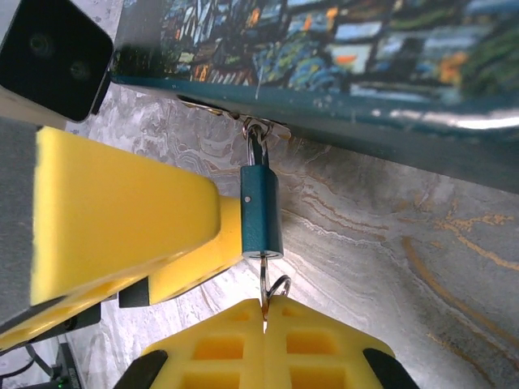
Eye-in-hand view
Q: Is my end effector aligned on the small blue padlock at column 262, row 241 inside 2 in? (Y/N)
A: Y
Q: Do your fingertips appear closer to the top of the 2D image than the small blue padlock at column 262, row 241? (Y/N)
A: N
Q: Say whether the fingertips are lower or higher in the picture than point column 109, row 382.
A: higher
